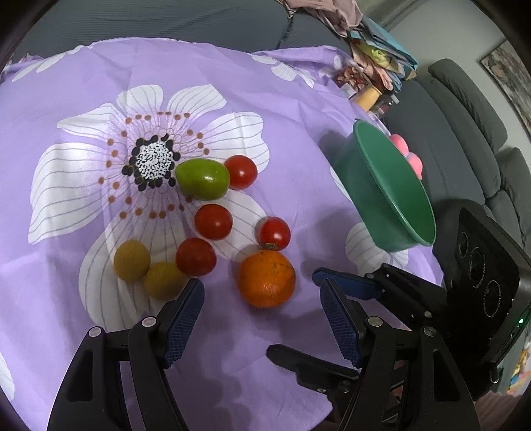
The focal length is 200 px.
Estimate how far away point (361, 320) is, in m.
0.075
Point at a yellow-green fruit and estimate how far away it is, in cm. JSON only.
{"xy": [131, 262], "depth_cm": 10.5}
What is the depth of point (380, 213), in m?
0.195
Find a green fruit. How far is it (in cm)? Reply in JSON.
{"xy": [201, 178], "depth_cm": 14.8}
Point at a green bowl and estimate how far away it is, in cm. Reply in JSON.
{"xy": [388, 195], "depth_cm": 17.8}
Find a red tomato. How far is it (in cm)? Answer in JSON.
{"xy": [212, 219], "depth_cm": 14.4}
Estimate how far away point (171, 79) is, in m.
0.193
